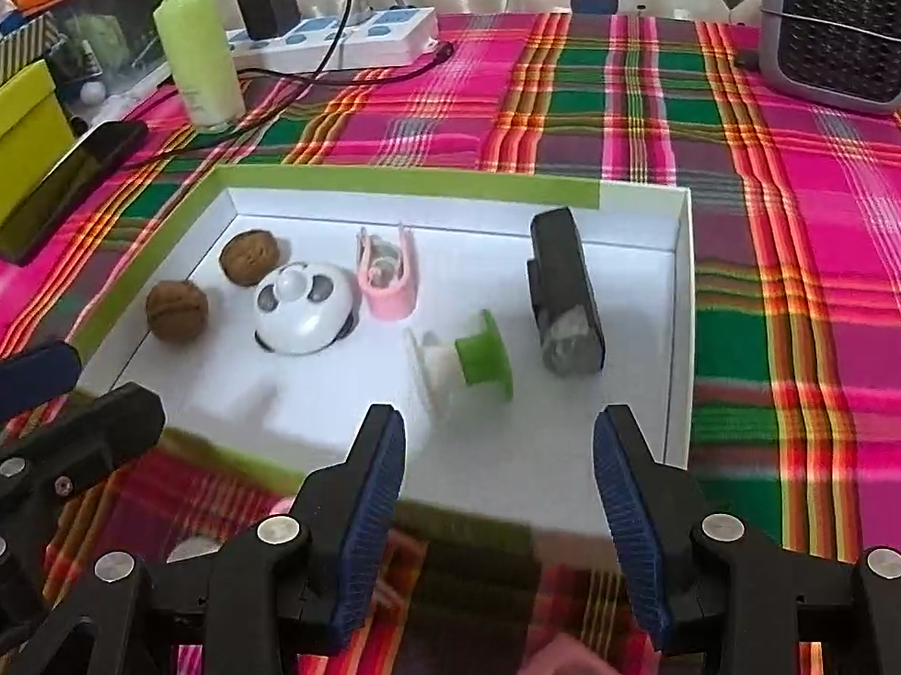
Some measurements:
Is the clutter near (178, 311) the wrong answer to 'which is more to the left in this image, the clutter or the pink clip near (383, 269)?'
(a) no
(b) yes
Answer: (a) no
Which way, left or right in the camera view, would the clutter need to slide to close the horizontal gap with the pink clip?
(a) left
(b) right
Answer: (b) right
